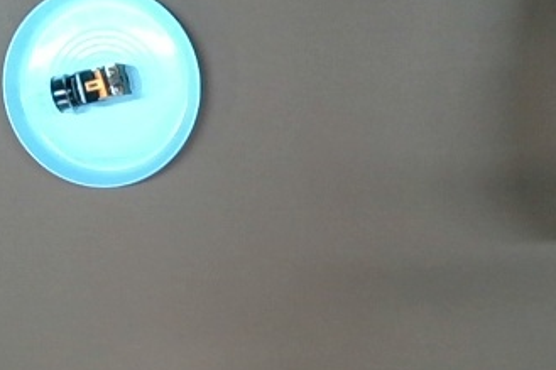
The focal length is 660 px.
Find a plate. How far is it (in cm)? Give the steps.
Pixel: (156, 127)
Edge pixels: (2, 85), (201, 85)
Span in the image = 201 − 2 = 199 px
Actual span ≈ 18.7 cm
Distance = focal length × actual span ÷ span in the image = 660 × 18.7 ÷ 199 = 62.0 cm
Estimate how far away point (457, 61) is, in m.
0.59
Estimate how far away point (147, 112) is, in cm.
61.9
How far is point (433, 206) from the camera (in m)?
0.62
